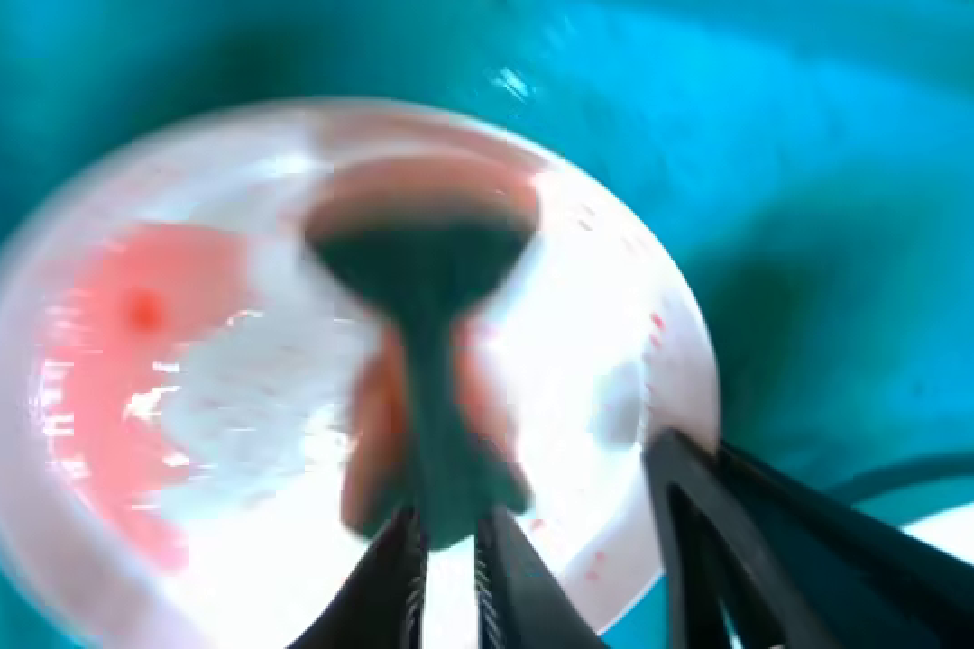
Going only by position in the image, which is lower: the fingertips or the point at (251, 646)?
In the image, the point at (251, 646) appears lower than the fingertips.
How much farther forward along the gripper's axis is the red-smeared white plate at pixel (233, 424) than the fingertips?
59 millimeters.
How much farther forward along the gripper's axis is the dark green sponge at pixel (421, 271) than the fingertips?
65 millimeters.
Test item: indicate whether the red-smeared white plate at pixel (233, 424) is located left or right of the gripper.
Should be left.
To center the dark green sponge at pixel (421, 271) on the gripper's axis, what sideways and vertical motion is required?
The in-plane displacement from the gripper axis to the dark green sponge at pixel (421, 271) amounts to 7 millimeters to the left and 21 millimeters up.
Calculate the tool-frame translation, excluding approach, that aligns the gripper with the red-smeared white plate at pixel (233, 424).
Go 58 millimeters to the left and 21 millimeters down.
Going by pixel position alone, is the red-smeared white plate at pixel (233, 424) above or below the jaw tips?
The red-smeared white plate at pixel (233, 424) appears above the jaw tips in the image.
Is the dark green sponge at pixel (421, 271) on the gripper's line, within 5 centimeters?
yep
